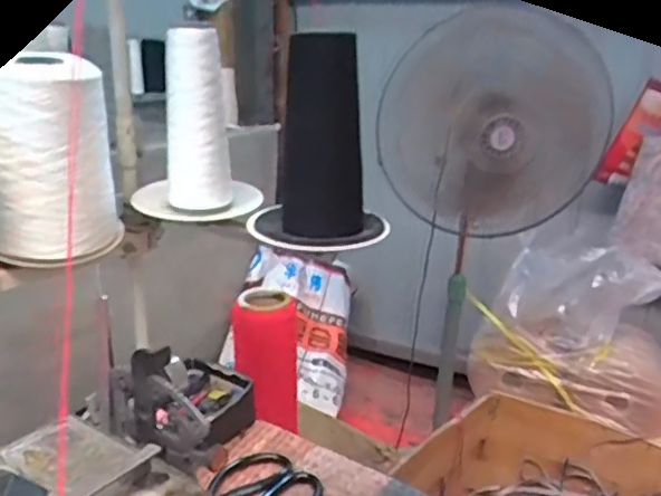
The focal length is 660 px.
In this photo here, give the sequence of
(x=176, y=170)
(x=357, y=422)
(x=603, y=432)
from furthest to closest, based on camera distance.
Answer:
(x=357, y=422)
(x=603, y=432)
(x=176, y=170)

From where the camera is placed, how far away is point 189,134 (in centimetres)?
58.9

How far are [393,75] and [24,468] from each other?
1.23 metres

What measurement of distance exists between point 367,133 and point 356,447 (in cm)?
64.7

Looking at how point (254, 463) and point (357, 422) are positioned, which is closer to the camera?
point (254, 463)

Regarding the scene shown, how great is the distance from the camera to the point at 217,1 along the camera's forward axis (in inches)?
77.97

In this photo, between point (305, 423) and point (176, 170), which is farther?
point (305, 423)

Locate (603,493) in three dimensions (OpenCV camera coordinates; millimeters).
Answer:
(447, 401, 1076)

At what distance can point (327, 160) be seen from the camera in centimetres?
56.6

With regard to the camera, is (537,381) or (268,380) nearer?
(268,380)

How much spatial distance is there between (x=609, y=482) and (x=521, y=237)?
2.550 feet

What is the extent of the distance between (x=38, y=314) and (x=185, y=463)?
111.1cm

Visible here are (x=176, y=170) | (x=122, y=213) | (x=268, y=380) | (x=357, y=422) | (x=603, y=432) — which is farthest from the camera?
(x=357, y=422)

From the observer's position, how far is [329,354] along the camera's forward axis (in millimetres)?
2057

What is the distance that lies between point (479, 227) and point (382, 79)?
1.424 feet

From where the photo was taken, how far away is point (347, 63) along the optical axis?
52.2cm

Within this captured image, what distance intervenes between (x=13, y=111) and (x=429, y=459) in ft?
2.62

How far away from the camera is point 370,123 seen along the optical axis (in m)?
1.37

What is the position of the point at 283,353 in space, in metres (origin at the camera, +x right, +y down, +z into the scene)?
(-0.067, 0.148, 0.925)

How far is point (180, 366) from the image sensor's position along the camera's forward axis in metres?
0.43

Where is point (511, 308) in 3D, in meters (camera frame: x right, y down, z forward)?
(0.491, 0.165, 1.780)

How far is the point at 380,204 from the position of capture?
149.6 cm

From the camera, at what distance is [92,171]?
1.835 feet
